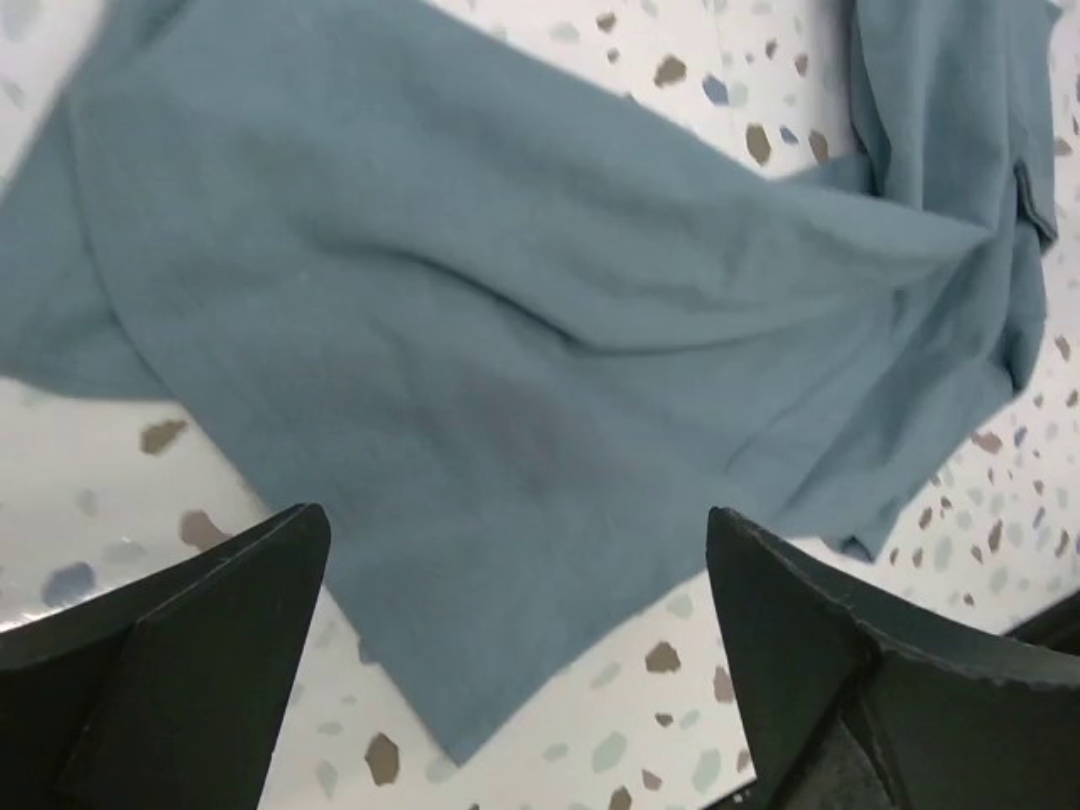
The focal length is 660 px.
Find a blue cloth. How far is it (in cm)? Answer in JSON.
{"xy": [466, 304], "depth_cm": 25.6}
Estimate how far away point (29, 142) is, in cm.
19.6
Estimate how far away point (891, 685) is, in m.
0.069
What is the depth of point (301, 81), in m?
0.228
